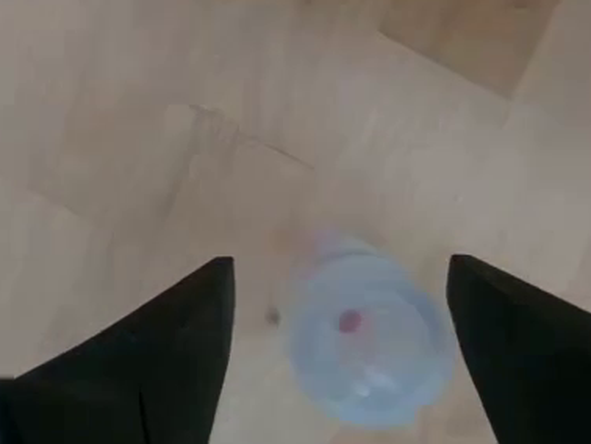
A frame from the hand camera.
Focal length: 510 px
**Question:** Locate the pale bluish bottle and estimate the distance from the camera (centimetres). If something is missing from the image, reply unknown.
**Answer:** [361, 352], 15.2 centimetres

